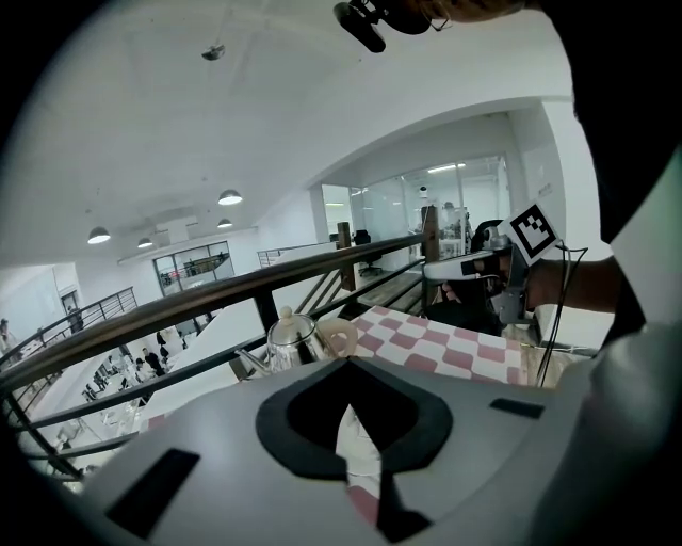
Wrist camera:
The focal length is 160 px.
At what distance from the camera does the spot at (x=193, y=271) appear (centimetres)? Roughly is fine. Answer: 477 cm
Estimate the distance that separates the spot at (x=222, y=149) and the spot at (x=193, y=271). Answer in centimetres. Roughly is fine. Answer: 469 cm
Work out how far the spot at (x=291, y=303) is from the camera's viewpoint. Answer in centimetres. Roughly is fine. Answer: 209 cm
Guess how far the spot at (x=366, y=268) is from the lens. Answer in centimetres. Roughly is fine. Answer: 437 cm
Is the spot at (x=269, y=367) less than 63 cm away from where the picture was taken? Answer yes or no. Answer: yes
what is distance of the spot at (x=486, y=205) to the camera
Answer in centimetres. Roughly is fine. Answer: 246 cm
